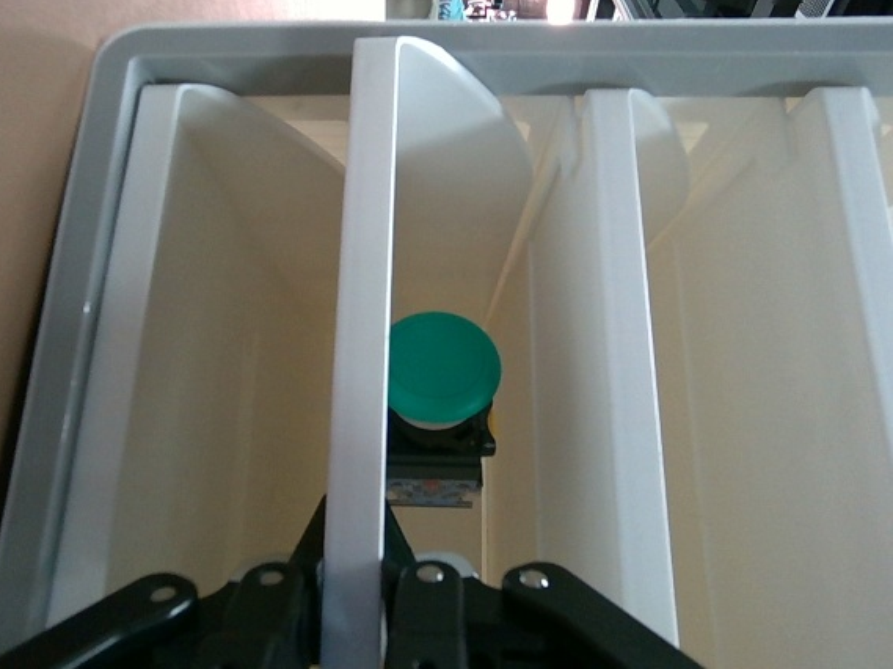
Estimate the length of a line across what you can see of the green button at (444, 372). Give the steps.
Actual size ≈ 3.6 cm
Edge pixels: (443, 426), (446, 313)
Size in pixels = √((446 − 443)² + (426 − 313)²) = 113 px
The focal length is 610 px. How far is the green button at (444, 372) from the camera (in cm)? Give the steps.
Distance from the camera = focal length × actual size ÷ size in pixels = 610 × 3.6 ÷ 113 = 19.4 cm
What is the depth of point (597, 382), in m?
0.16
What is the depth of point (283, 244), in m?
0.26
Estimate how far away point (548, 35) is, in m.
0.17
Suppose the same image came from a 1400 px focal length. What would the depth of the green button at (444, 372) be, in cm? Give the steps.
Distance from the camera = focal length × actual size ÷ size in pixels = 1400 × 3.6 ÷ 113 = 44.6 cm
